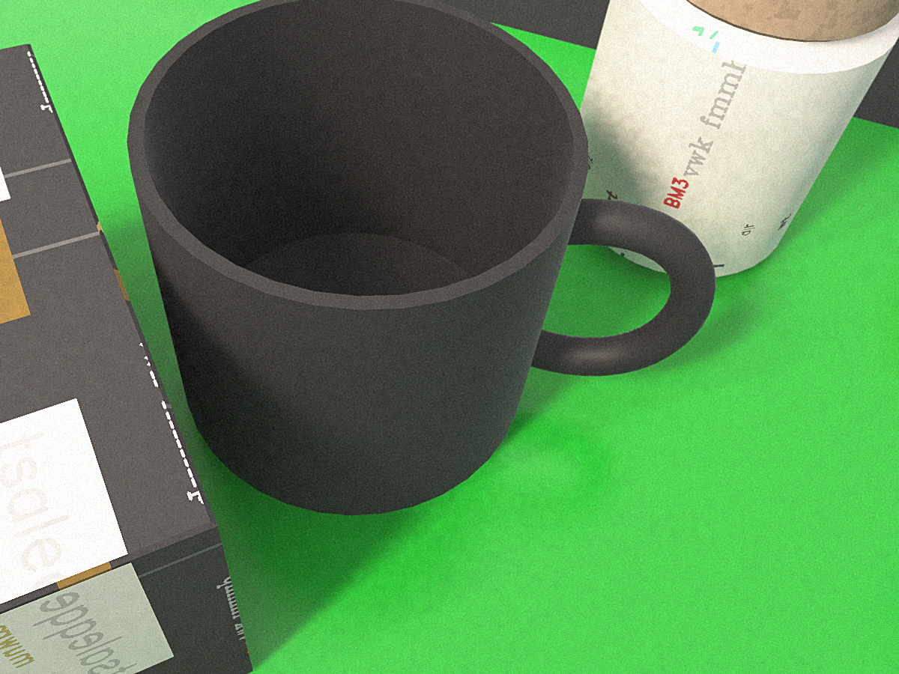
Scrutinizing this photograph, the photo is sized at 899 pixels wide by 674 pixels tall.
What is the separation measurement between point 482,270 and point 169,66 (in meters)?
0.11

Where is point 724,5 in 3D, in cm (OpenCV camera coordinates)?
(6.2, -7.5, 21.4)

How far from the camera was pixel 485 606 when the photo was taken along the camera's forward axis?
8.78 inches

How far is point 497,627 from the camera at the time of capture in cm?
22.0

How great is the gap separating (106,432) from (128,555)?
2.2 centimetres

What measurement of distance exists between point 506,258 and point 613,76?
2.20 inches

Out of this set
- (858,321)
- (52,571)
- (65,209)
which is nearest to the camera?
(52,571)

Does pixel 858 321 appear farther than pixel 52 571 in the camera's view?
Yes

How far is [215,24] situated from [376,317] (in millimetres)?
83

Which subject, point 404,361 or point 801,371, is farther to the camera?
point 801,371

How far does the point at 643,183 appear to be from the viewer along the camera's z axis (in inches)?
10.20

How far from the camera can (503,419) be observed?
0.23m

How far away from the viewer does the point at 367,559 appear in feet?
0.74

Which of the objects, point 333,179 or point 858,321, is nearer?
point 333,179

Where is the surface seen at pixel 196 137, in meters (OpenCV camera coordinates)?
(-0.058, -0.046, 0.217)

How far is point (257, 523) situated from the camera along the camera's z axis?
0.752 ft

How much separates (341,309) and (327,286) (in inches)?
4.14

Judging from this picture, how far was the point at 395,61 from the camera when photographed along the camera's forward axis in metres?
0.23

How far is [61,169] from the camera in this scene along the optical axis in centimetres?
18.3

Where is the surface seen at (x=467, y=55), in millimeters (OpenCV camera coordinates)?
(4, -66, 220)

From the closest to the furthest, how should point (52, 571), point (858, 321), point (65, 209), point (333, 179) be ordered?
point (52, 571)
point (65, 209)
point (333, 179)
point (858, 321)

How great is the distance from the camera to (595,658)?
0.716 ft

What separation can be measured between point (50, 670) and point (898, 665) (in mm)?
187
